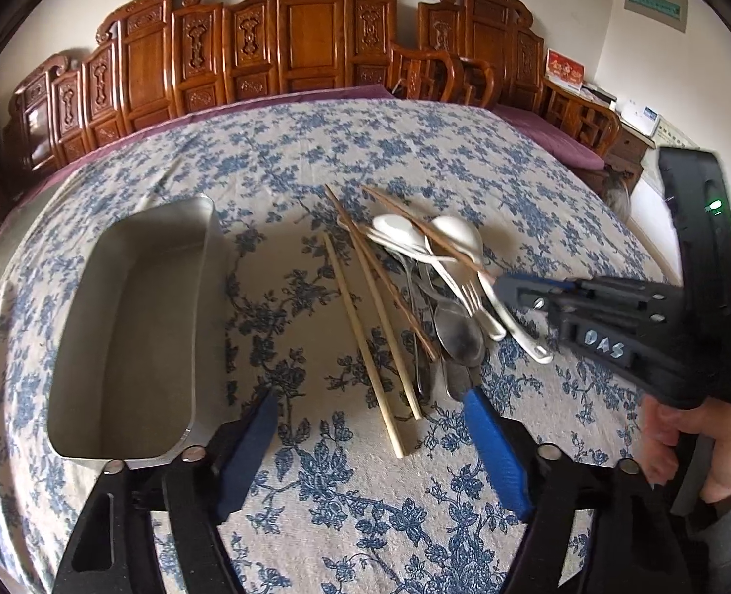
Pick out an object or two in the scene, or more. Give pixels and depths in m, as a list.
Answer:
- rectangular grey metal tin (131,328): 0.196 m
- pale bamboo chopsticks (363,343): 0.202 m
- blue-flowered counter (353,521): 0.134 m

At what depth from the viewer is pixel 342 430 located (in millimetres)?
168

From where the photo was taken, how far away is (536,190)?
37.4 cm

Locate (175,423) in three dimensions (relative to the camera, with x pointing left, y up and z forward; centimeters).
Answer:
(12.5, -8.1, 15.9)

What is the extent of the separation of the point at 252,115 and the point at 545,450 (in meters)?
0.662

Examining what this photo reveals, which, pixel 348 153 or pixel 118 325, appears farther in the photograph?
pixel 348 153

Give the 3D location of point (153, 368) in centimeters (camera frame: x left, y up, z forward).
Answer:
(15.6, -5.0, 17.9)

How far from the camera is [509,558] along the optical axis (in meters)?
0.114

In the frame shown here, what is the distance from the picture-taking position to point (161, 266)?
238mm

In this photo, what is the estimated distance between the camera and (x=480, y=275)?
0.242m

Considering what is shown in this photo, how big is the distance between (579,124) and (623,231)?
1.077m

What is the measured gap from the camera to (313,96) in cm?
95.0

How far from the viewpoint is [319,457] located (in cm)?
15.7

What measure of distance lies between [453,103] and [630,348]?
845 millimetres

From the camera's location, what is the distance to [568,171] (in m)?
0.455

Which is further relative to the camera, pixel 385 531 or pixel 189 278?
pixel 189 278

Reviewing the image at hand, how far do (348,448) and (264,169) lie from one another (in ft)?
1.116

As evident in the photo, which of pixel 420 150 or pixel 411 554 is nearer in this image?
pixel 411 554
